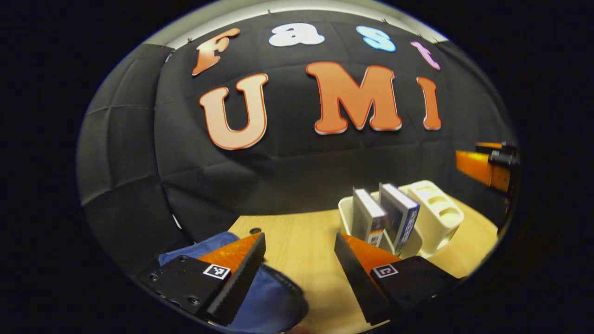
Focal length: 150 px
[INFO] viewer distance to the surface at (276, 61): 15.9 inches.
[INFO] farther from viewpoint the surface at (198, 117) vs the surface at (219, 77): The surface at (198, 117).
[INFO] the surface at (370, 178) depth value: 22.2 inches.
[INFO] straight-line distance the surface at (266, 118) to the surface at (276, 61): 10.2 inches.
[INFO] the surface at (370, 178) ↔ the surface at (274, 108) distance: 19.2 inches.
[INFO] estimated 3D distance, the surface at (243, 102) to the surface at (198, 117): 9.5 inches.
